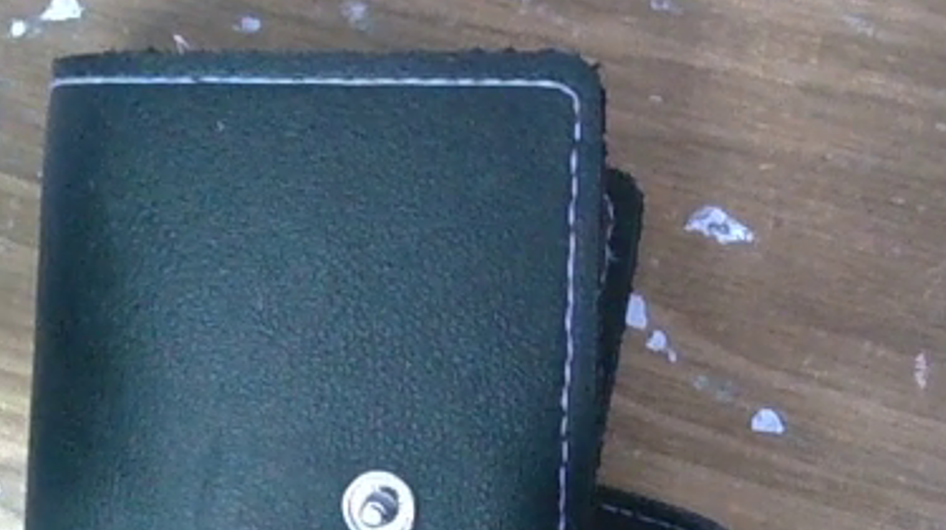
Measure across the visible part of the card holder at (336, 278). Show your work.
True size ≈ 7.8 cm
Opposite edges: (28, 483), (631, 496)
Apparent size = √((631 − 28)² + (496 − 483)²) = 603 px
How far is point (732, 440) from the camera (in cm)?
13.2
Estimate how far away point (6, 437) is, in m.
0.144
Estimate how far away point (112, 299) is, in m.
0.117
